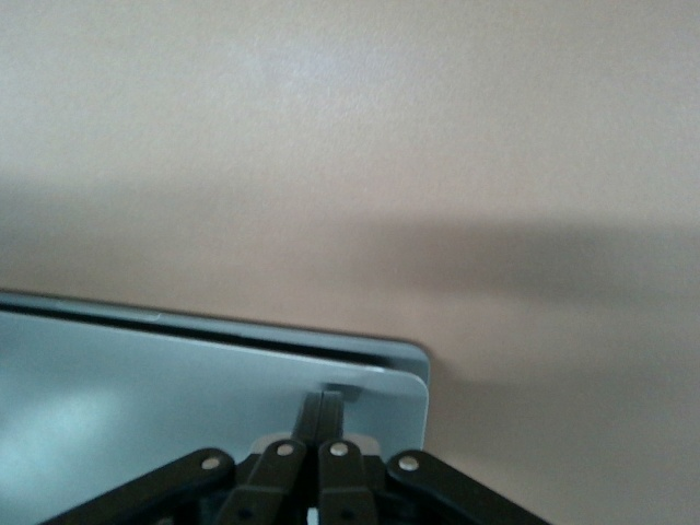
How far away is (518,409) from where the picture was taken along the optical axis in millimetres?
187

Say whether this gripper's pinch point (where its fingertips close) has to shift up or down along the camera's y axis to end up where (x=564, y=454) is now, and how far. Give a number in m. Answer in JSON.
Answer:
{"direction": "down", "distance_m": 0.026}

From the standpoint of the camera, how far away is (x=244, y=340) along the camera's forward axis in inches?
7.60

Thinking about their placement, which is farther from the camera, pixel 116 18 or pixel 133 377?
pixel 133 377

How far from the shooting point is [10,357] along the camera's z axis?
211 mm

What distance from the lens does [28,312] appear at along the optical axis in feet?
0.687

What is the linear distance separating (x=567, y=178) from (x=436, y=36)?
74mm

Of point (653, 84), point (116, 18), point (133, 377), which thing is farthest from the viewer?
point (133, 377)

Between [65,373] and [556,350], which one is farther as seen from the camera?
[65,373]

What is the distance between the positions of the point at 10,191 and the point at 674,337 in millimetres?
304

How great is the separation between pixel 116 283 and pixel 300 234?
0.316 feet

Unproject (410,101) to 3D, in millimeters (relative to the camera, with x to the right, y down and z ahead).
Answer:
(23, -64, 166)

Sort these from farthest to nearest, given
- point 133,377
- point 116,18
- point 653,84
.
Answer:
point 133,377 > point 116,18 > point 653,84

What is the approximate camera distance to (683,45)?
148 millimetres

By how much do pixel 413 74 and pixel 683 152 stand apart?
4.10 inches

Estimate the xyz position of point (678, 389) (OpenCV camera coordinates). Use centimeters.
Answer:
(13.5, 5.2, 17.4)

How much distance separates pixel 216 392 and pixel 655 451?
196 millimetres

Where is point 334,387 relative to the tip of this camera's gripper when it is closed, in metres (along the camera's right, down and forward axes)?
(0.003, -0.006, 0.020)

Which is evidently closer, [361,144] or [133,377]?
[361,144]

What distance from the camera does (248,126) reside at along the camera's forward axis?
0.584 ft

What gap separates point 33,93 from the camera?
189 millimetres

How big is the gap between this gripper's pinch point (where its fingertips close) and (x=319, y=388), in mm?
23

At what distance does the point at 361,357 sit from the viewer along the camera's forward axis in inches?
7.30

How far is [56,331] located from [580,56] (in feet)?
0.843

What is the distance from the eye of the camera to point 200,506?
0.103 m

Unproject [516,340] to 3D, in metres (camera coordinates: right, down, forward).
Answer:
(0.070, 0.033, 0.180)

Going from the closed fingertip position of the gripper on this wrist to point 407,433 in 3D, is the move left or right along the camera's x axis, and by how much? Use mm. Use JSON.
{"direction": "right", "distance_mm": 35}
